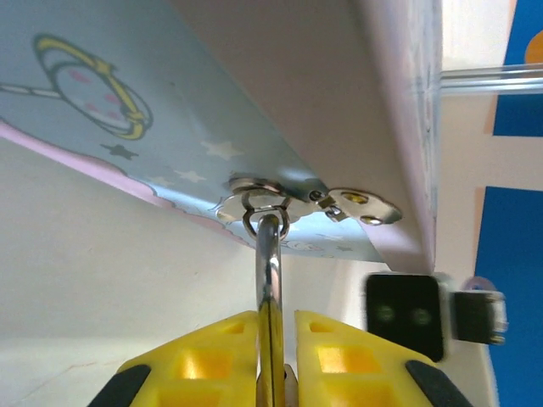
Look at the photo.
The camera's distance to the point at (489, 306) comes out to 156 mm.
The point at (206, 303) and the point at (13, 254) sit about 85 mm from each other.
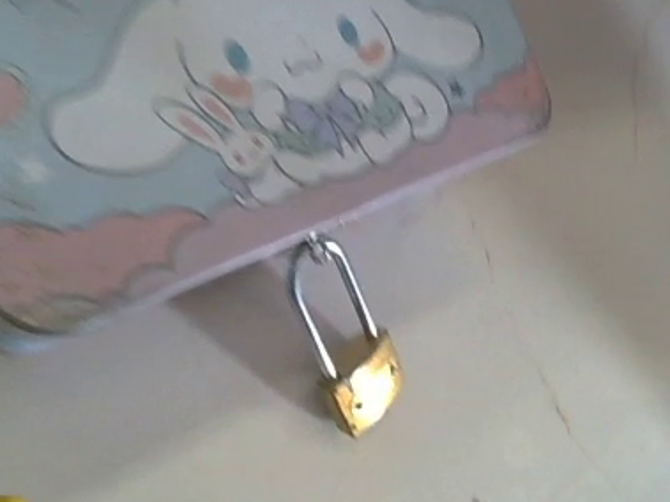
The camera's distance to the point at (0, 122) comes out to 142 mm.
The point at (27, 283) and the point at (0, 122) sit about 33 mm from each other.
